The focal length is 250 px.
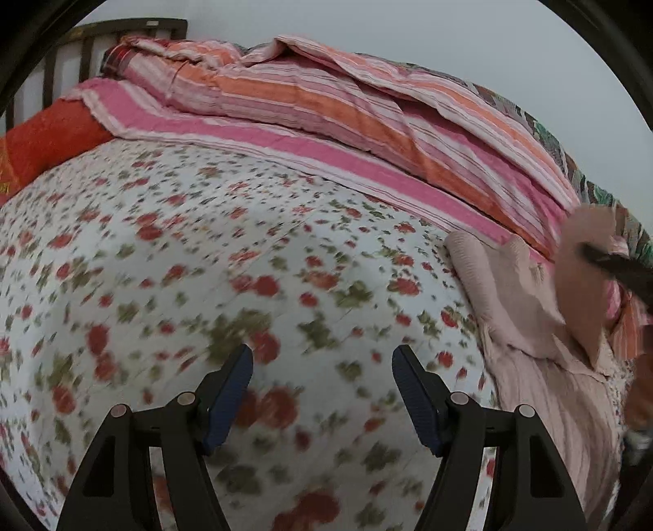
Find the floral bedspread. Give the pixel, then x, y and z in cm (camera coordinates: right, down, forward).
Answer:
(204, 266), at (-7.8, -1.2, 15.3)

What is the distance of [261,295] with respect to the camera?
0.151 metres

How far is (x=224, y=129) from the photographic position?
329 mm

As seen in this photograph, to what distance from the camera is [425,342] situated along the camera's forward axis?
0.160 meters

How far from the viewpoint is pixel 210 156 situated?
27.3cm

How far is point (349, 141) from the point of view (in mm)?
358

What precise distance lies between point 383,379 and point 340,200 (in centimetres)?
20.5

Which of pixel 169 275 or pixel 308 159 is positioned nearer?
pixel 169 275

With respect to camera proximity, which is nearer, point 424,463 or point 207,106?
point 424,463

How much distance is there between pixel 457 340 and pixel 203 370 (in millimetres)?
174

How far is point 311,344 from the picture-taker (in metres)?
0.138

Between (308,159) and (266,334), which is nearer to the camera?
(266,334)

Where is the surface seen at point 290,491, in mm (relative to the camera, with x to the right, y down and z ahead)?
(-14, 90, 81)

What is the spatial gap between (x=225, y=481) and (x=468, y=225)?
15.99 inches

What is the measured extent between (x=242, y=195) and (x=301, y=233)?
7.5cm

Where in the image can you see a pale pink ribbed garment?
[543, 368]

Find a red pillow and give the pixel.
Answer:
[49,139]

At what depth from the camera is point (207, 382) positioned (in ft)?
0.259

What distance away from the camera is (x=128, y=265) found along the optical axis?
133mm

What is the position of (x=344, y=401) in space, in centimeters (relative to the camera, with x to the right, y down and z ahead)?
(1.1, 6.0, 11.9)
